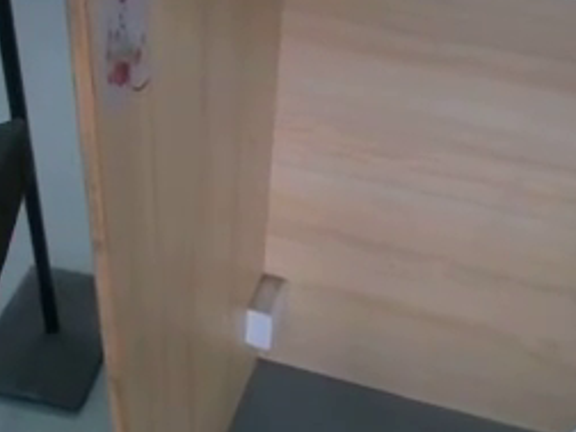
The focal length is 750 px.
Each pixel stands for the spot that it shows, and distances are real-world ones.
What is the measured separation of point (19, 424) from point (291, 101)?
666mm

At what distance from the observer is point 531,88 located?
33.28 inches

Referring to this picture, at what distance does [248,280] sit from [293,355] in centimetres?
23.8

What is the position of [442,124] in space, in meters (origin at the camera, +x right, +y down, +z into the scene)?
(0.188, -0.112, 0.900)

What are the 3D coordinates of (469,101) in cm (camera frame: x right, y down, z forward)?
(21.6, -13.7, 87.5)

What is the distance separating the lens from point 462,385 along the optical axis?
1.172m

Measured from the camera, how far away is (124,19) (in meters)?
0.502

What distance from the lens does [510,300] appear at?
3.426 feet

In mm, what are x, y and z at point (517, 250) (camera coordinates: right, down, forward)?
(305, 45, 990)

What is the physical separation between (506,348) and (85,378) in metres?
0.664

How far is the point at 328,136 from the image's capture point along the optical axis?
3.119 feet

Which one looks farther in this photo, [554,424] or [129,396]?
[554,424]

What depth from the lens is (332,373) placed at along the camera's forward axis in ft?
4.011

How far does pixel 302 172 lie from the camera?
3.269ft

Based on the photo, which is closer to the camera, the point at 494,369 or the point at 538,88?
the point at 538,88

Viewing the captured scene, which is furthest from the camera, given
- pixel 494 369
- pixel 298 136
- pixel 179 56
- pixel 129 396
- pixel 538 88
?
pixel 494 369

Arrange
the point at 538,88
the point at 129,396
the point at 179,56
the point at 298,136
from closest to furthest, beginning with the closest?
1. the point at 179,56
2. the point at 129,396
3. the point at 538,88
4. the point at 298,136

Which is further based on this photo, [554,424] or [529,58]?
[554,424]

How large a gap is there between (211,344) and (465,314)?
37.6 cm

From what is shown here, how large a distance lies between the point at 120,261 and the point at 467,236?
526 millimetres

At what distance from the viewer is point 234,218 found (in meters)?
0.906

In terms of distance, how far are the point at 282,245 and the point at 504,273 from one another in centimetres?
31.3

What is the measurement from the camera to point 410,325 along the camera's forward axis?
1122mm
